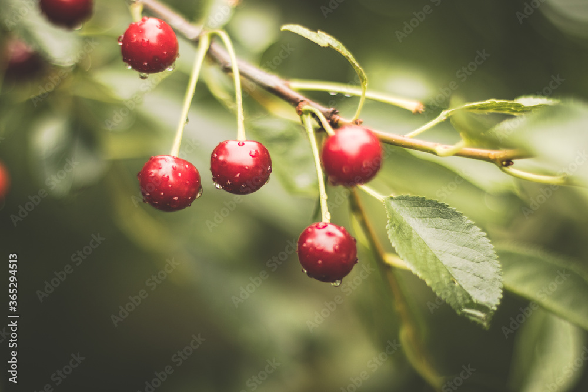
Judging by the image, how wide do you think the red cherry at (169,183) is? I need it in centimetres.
1.8 centimeters
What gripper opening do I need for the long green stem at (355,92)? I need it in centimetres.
0.2 centimeters
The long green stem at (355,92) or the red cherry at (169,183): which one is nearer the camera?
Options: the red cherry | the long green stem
the red cherry
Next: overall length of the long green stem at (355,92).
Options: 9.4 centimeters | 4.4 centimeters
4.4 centimeters
